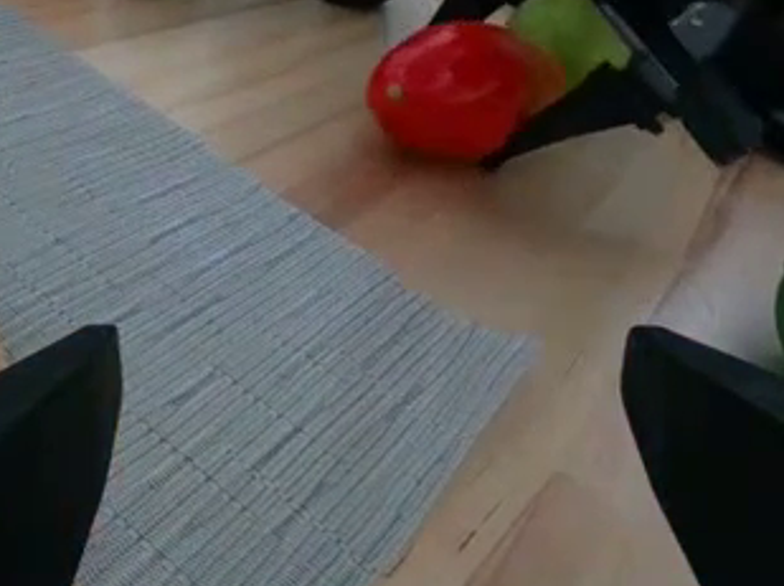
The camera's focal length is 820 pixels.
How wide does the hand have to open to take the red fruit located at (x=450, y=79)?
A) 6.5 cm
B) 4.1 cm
A
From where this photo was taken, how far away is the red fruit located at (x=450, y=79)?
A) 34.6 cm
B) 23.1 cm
A
